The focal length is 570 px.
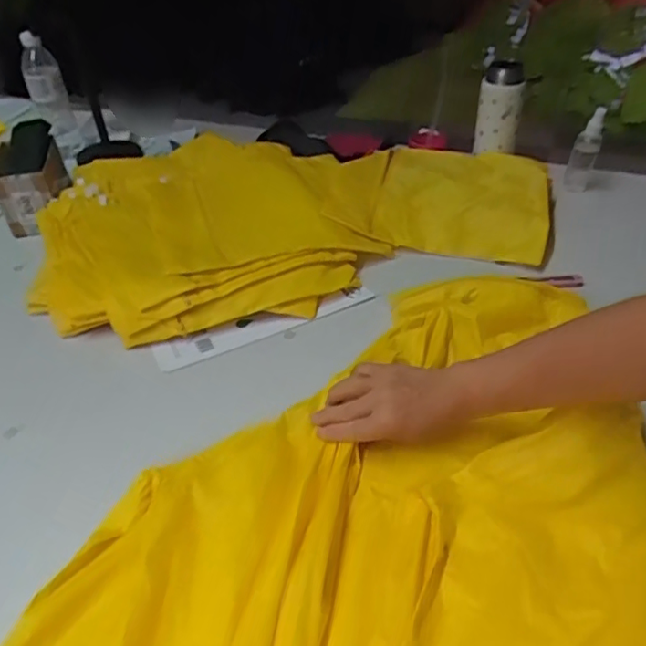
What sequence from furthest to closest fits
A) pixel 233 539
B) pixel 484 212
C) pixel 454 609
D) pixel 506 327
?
1. pixel 484 212
2. pixel 506 327
3. pixel 233 539
4. pixel 454 609

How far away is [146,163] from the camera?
0.932 metres

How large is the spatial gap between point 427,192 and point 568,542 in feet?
1.992

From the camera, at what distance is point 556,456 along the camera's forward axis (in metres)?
0.511

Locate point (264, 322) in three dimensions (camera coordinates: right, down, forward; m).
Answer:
(-0.075, -0.001, 0.723)

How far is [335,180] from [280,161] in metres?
0.114

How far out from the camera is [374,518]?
50.7cm

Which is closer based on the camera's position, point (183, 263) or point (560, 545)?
point (560, 545)

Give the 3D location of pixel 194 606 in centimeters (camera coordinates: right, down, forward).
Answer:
(-9.7, 21.4, 43.0)

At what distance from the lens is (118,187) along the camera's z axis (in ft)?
2.955

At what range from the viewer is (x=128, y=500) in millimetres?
521

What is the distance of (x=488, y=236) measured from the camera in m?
0.835

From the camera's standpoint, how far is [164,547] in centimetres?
46.7

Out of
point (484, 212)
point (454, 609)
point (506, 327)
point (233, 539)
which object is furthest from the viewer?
point (484, 212)

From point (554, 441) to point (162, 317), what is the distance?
0.455m

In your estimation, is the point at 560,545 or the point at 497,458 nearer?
the point at 560,545

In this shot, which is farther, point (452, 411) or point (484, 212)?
point (484, 212)

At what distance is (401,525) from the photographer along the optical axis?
1.611ft

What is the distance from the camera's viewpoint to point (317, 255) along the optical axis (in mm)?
770

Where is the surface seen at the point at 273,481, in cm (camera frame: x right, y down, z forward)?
(-4.6, 14.6, 52.5)

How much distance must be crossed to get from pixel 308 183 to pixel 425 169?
200mm

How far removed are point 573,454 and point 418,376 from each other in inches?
6.02

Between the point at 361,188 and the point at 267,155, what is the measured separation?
176 mm
